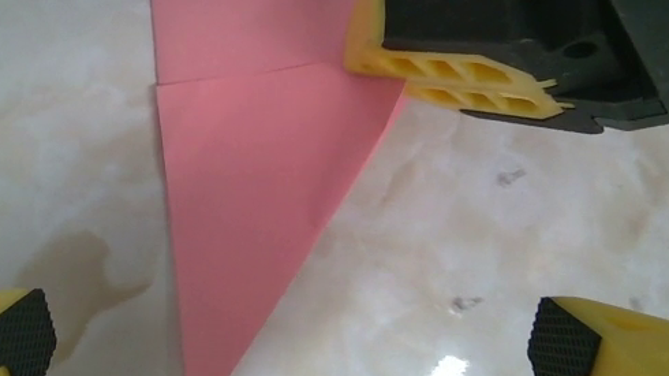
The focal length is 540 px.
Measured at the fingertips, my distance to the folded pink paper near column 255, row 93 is 3.9 in.
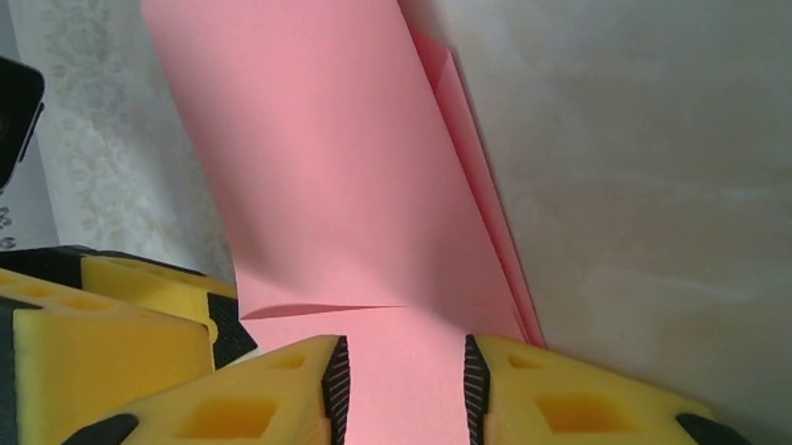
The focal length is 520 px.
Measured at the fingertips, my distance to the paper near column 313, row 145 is 2.0 in.
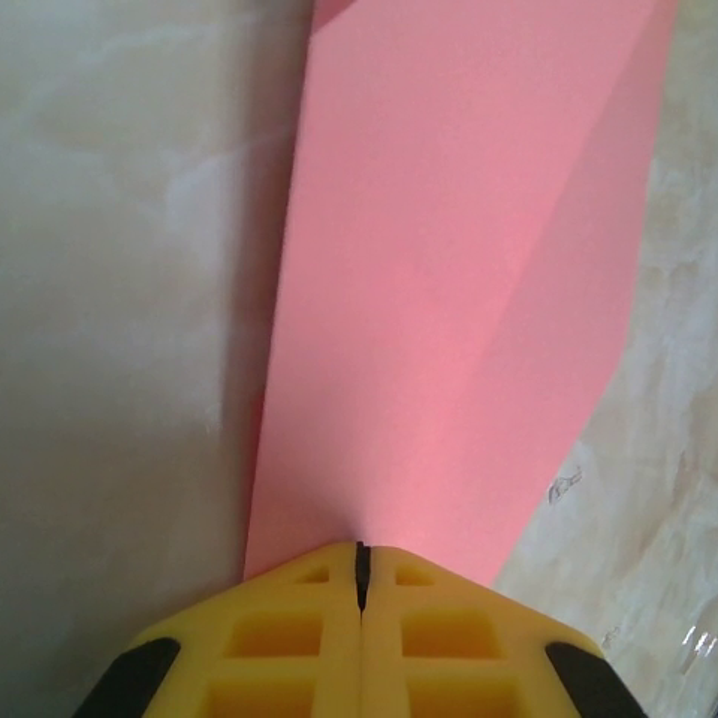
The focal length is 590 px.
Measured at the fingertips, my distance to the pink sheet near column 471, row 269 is 2.1 in.
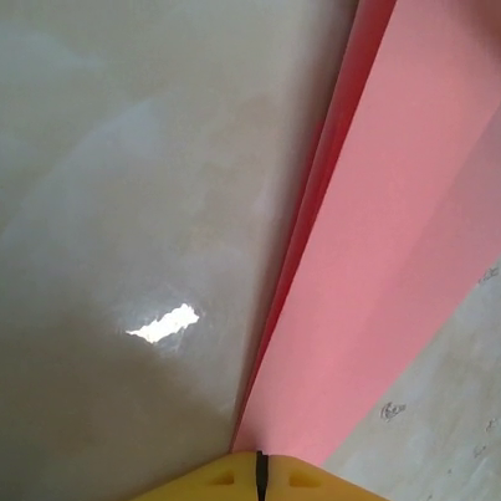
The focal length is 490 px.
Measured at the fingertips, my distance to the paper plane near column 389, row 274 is 2.0 in.
